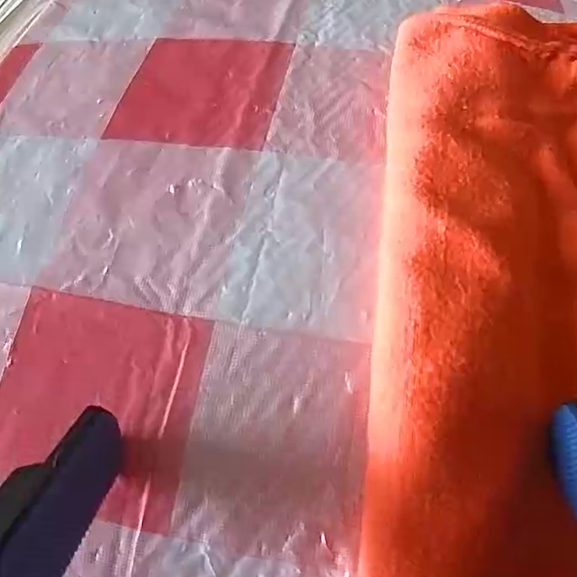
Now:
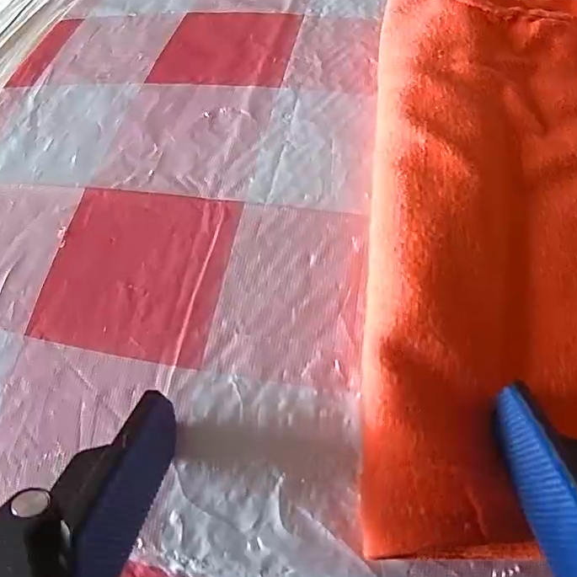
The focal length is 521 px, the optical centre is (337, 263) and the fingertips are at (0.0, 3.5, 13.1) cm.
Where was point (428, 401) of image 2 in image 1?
out of view
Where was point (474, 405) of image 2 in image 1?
out of view
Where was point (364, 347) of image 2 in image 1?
[360, 518]
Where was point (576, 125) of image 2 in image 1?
out of view
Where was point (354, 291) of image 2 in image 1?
[346, 448]
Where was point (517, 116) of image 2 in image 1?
[554, 187]
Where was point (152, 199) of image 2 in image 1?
[107, 309]
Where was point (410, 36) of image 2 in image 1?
[428, 79]
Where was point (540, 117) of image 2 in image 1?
out of view
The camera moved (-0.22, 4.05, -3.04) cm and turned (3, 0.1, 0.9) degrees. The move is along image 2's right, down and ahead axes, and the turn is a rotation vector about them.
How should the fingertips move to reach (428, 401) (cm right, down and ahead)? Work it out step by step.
In image 1: out of view, so can't triangulate
Depth by eye ≈ 11.2 cm
Right of the camera = (x − centre x) × depth ÷ focal length = (428 − 337) × 11.2 ÷ 521 = 2.0 cm
Down from the camera = (y − centre y) × depth ÷ focal length = (401 − 263) × 11.2 ÷ 521 = 3.0 cm
Offset = (right, down, depth) − fingertips = (2.0, 3.0, 11.2) − (0.0, 3.5, 13.1) = (2.0, -0.5, -1.9) cm
Between the fingers? maybe
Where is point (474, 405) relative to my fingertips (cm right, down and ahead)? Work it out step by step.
In image 1: out of view, so can't triangulate
Depth by eye ≈ 11.3 cm
Right of the camera ≈ 3.1 cm
Down from the camera ≈ 3.2 cm
Offset = (right, down, depth) − fingertips = (3.1, 3.2, 11.3) − (0.0, 3.5, 13.1) = (3.1, -0.3, -1.8) cm
Between the fingers? maybe
